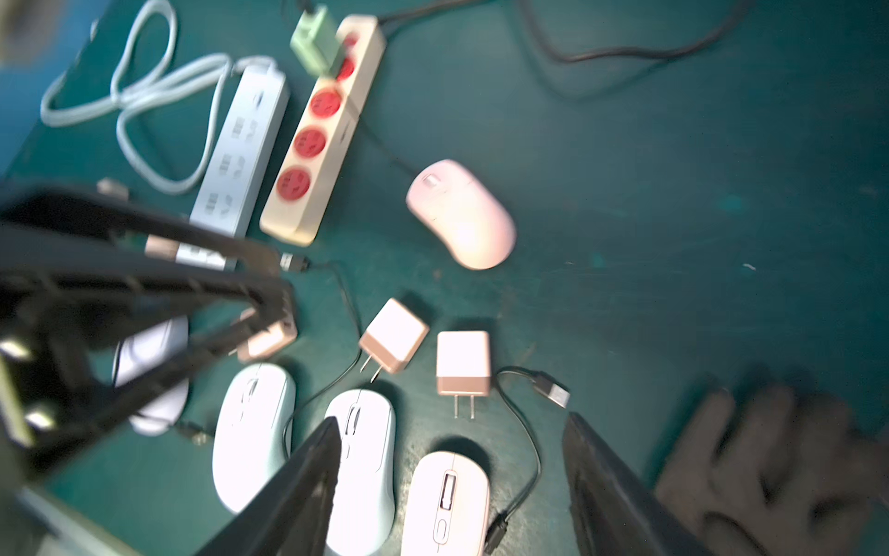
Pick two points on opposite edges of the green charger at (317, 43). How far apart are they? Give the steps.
Real span ≈ 4.4 cm
Edge pixels: (294, 53), (335, 37)
Span in the image = √((335 - 294)² + (53 - 37)²) = 44 px
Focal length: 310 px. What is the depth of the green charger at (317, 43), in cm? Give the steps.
Depth = focal length · real span / span in the image = 310 · 4.4 / 44 = 31.0 cm
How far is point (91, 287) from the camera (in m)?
0.09
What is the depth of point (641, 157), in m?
0.29
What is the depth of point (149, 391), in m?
0.10
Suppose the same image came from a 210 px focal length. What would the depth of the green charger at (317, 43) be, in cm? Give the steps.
Depth = focal length · real span / span in the image = 210 · 4.4 / 44 = 21.0 cm
